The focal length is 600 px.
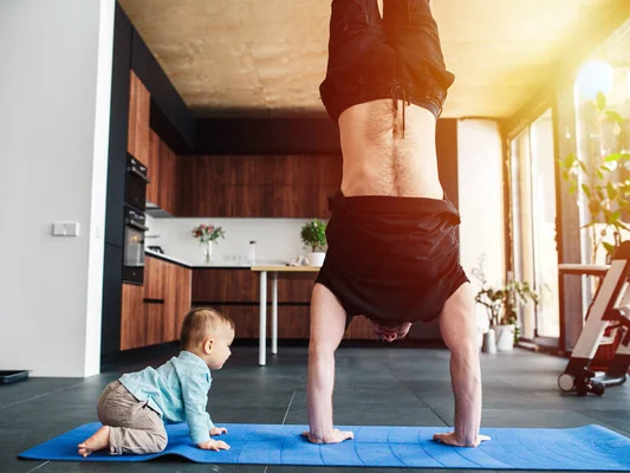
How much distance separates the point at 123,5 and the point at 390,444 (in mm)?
4447

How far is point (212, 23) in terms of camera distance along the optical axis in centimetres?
534

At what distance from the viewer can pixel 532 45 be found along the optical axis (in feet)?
18.9

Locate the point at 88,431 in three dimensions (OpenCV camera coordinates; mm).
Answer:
(-786, 673, 2084)

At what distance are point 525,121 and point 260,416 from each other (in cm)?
596

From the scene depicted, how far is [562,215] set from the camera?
19.3 ft

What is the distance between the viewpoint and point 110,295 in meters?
4.46

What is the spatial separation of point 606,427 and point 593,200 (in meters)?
2.72

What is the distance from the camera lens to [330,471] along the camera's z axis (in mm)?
1598

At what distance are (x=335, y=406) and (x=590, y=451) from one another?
1239 millimetres

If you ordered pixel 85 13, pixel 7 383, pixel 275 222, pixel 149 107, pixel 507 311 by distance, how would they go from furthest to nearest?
pixel 275 222, pixel 507 311, pixel 149 107, pixel 85 13, pixel 7 383

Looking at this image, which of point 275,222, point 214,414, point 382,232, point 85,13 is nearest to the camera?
point 382,232

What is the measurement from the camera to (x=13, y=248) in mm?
3924

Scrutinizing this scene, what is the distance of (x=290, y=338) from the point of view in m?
7.57

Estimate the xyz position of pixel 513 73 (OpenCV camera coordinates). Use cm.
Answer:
(213, -174, 650)

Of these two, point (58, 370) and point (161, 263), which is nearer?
point (58, 370)

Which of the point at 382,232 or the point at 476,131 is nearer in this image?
the point at 382,232

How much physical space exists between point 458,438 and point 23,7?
13.2ft

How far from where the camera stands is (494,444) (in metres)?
1.92

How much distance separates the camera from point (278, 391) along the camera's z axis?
331 cm

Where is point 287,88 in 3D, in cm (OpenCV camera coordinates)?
(-31, -171, 697)

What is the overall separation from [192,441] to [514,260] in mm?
6394

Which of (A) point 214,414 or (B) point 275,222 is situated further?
(B) point 275,222
